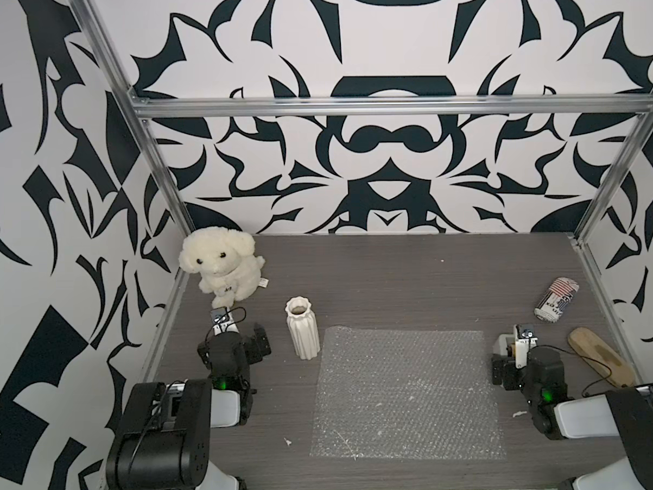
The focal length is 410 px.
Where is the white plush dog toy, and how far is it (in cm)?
(226, 263), 94.8 cm
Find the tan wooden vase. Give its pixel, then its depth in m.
(597, 353), 0.949 m
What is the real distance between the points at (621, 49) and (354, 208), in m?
0.72
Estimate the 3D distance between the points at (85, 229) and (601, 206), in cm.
127.6
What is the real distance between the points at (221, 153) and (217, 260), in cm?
31.0
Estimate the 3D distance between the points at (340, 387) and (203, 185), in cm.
67.0
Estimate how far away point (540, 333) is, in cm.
100.8
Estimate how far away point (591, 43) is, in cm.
85.3
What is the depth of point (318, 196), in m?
1.17
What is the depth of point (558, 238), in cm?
125.4
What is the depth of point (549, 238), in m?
1.25
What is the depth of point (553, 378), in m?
0.74
